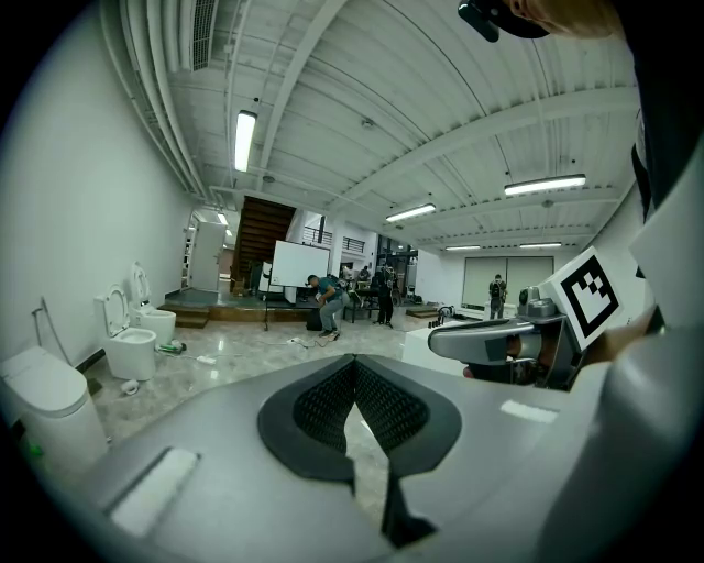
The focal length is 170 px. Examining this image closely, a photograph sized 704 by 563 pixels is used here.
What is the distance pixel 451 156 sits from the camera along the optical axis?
1.696 meters

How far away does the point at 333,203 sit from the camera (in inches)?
138.79

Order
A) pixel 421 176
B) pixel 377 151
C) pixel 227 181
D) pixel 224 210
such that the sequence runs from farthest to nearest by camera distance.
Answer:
pixel 224 210 > pixel 227 181 > pixel 421 176 > pixel 377 151

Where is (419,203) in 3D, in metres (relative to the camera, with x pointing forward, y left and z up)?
(3.168, -1.348, 1.542)

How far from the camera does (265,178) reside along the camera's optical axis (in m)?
2.083

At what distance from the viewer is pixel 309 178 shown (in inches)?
104.62

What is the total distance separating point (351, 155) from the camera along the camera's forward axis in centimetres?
202.2

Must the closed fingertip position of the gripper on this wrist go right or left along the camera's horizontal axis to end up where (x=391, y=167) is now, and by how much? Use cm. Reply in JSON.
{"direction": "right", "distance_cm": 50.6}

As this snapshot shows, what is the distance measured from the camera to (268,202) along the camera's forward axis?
3.492 meters

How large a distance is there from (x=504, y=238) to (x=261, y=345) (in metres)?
5.934

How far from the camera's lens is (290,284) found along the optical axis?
120.72 inches

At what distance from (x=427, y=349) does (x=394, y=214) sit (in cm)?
268.0

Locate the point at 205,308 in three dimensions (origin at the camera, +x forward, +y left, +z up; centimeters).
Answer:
(237.8, 271.7, -56.0)

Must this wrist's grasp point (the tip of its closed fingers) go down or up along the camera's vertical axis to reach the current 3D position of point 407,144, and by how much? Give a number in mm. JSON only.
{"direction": "up", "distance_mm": 1707}

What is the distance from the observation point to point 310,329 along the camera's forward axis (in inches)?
121.09

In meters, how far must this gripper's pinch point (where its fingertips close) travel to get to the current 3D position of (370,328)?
3.813

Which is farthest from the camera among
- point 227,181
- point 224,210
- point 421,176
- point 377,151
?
point 224,210

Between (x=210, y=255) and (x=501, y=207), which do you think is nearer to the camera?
(x=501, y=207)

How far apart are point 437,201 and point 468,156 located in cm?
134.4

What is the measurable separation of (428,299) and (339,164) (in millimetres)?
6121

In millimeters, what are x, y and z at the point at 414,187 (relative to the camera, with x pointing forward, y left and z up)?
(2617, -1039, 1590)

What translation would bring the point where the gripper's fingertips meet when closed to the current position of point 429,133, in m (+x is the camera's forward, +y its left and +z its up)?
(1.329, -0.841, 1.701)

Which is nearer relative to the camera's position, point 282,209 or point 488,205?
point 488,205

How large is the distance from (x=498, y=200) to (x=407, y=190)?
1.745 meters

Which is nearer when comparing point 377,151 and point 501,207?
point 377,151

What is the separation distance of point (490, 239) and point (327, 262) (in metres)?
4.510

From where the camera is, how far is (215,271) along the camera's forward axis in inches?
148.55
